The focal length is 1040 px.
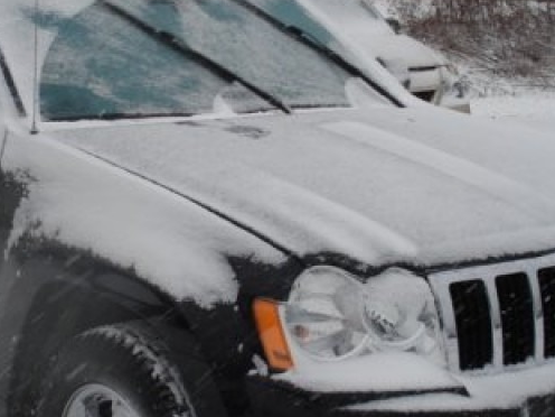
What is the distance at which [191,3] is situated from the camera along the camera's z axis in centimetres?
391

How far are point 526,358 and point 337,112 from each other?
1446mm

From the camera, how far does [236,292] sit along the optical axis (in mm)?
2382

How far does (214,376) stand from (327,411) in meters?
0.29

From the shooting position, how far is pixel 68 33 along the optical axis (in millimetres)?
3409

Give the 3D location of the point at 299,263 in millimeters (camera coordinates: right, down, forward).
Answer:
(49, 126, 2372)

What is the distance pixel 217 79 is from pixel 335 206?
113 cm

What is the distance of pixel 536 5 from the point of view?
21505mm

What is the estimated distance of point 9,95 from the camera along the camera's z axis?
3.11m

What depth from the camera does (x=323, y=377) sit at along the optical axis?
2.31m

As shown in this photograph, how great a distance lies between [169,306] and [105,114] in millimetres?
926

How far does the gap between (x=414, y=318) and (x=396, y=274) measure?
111 millimetres

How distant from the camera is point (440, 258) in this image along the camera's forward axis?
2.47 metres

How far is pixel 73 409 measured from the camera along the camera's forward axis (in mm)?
2777

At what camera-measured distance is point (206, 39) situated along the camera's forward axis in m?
3.75

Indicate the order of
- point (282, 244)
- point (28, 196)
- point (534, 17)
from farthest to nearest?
point (534, 17) → point (28, 196) → point (282, 244)

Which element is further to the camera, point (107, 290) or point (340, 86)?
point (340, 86)

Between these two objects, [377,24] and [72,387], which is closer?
[72,387]

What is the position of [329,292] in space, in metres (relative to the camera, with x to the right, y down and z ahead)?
(0.12, 0.19, 2.42)

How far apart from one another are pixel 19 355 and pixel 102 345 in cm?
45

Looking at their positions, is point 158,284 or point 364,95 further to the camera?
point 364,95

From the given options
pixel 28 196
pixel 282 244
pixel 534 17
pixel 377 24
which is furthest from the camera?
pixel 534 17

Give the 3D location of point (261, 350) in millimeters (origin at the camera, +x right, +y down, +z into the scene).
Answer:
(-37, 319, 2342)
